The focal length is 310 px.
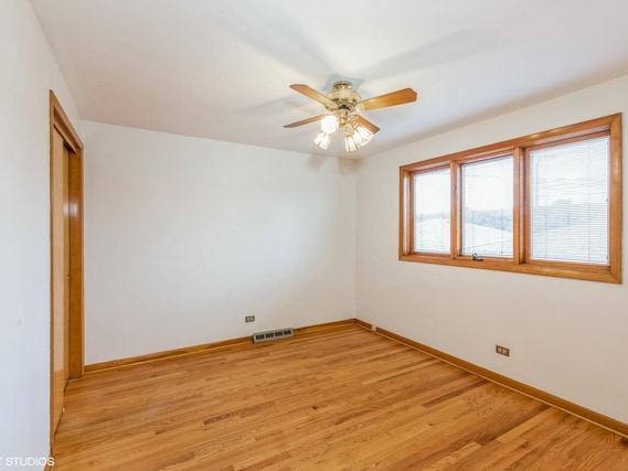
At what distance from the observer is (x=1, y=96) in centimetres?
128

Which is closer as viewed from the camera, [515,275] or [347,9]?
[347,9]

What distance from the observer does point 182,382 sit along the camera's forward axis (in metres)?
2.93

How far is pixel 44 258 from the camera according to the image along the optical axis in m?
1.81

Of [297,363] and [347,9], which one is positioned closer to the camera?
[347,9]

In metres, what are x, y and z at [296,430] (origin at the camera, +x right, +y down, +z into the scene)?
(-0.12, 1.37, 2.21)

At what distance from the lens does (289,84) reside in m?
2.34

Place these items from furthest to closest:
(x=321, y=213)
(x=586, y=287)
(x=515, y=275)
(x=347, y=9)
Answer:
(x=321, y=213) → (x=515, y=275) → (x=586, y=287) → (x=347, y=9)

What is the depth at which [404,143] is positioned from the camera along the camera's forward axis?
389 centimetres

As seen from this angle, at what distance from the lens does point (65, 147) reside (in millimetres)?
2788

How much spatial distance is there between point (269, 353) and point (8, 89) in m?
3.13

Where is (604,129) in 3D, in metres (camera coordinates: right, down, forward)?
(2.18, -0.80, 2.34)

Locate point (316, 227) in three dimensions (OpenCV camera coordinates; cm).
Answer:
(3, -11, 449)

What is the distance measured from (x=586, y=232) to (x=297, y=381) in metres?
2.75

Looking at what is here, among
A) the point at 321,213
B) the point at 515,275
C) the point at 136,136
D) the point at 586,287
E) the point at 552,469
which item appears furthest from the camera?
the point at 321,213

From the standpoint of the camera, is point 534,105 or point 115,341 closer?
point 534,105

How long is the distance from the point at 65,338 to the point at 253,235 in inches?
82.4

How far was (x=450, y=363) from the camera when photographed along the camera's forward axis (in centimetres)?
335

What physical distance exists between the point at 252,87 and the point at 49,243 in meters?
1.69

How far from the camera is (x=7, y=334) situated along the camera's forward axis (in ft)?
4.31

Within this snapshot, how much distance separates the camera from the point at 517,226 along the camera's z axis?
113 inches

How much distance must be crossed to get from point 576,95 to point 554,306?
167 cm

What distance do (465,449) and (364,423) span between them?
665 mm
